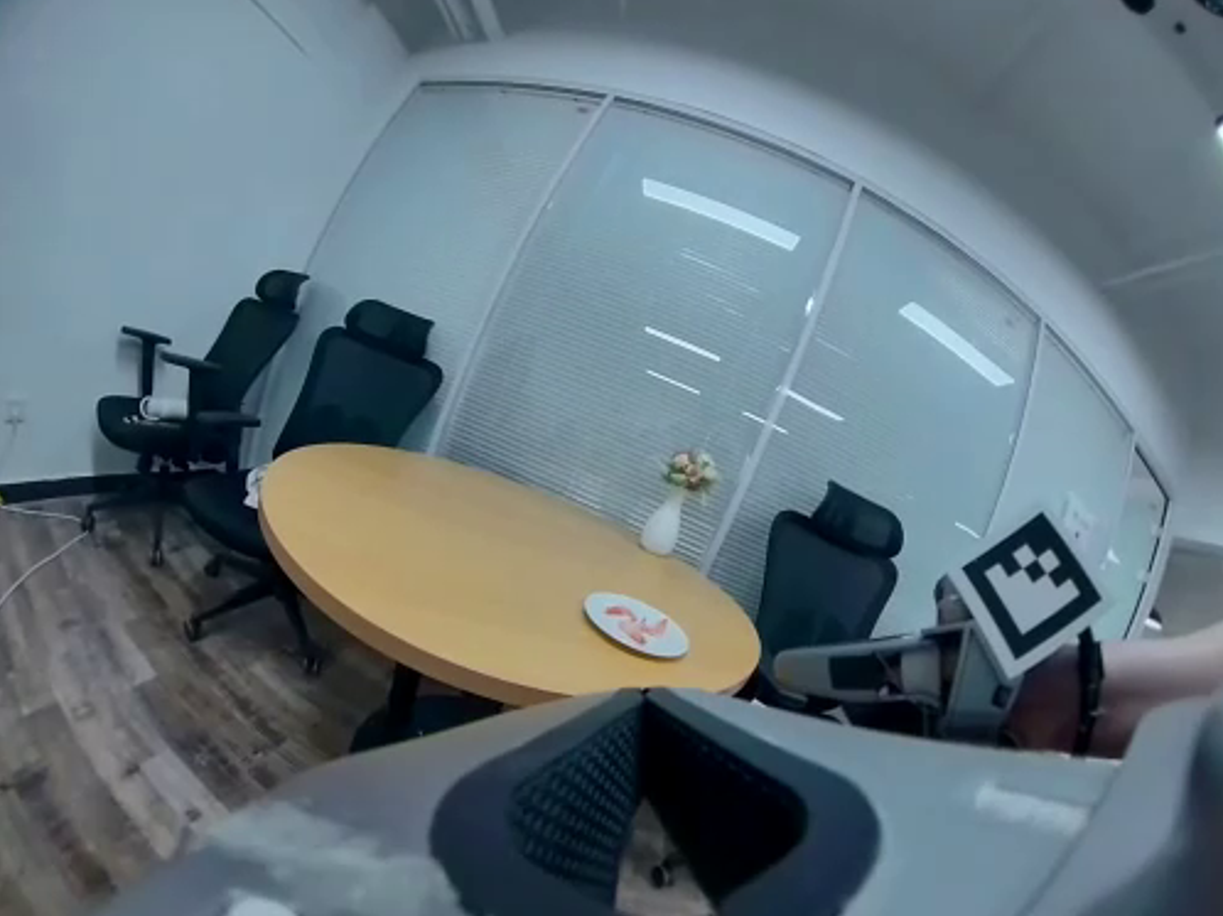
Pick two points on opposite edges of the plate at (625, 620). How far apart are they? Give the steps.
True size ≈ 15.3 cm
Edge pixels: (585, 600), (686, 650)
Size in the image = √((686 − 585)² + (650 − 600)²) = 113 px
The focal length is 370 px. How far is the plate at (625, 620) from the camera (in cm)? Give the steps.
Distance = focal length × true size ÷ size in the image = 370 × 15.3 ÷ 113 = 50.1 cm
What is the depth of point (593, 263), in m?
1.191
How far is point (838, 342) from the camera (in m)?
1.154
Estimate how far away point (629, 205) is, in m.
1.159
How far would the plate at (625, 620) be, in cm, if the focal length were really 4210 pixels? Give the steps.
Distance = focal length × true size ÷ size in the image = 4210 × 15.3 ÷ 113 = 570.0 cm
